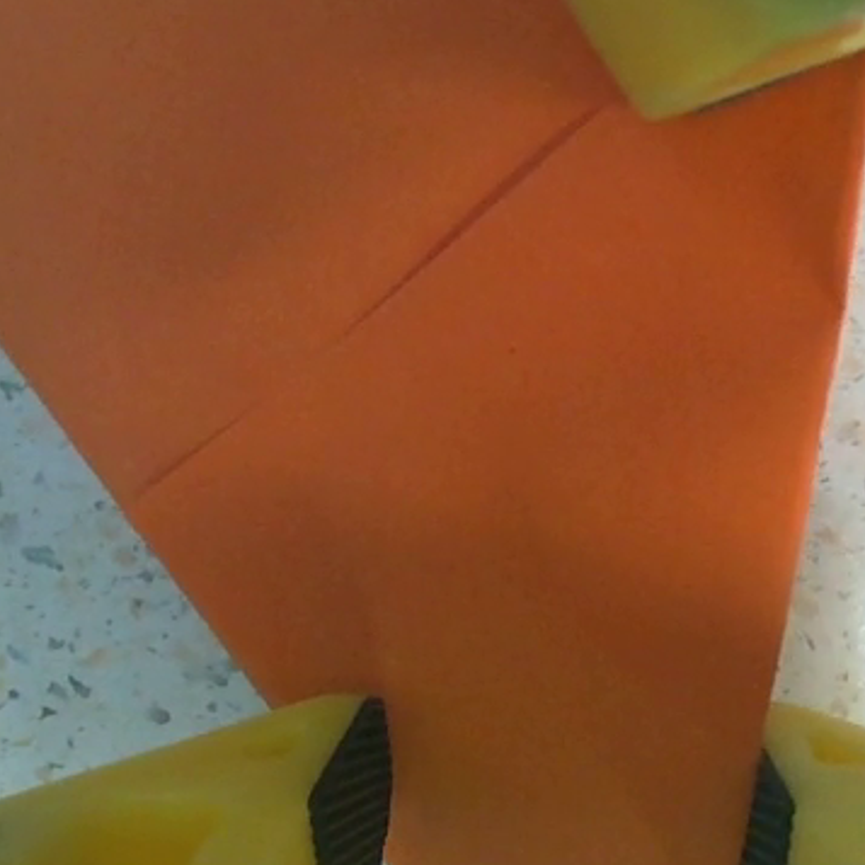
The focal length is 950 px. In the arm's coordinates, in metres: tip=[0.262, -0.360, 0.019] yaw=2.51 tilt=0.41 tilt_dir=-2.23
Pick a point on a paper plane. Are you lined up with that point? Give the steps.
Paper plane: pixel (490, 447)
Spot straight below the gripper: (550, 724)
Error right in the picture ≈ -0.006 m
Error up in the picture ≈ 0.028 m
Picture right, in the arm's axes = (cos(yaw), sin(yaw)) = (cos(2.51), sin(2.51)) = (-0.807, 0.590)
Picture up, in the arm's axes = (-sin(yaw), cos(yaw)) = (-0.590, -0.807)
Move = error right × picture right + error up × picture up = -0.006 × (-0.807, 0.590) + 0.028 × (-0.590, -0.807) = (-0.012, -0.026) m
New position = tip + move = (0.262, -0.360) + (-0.012, -0.026) = (0.250, -0.386) m
Distance to move = √((-0.012)² + (-0.026)²) = 0.029 m
Lined up (within 0.02 m)? 0.029 ≥ 0.02, so no
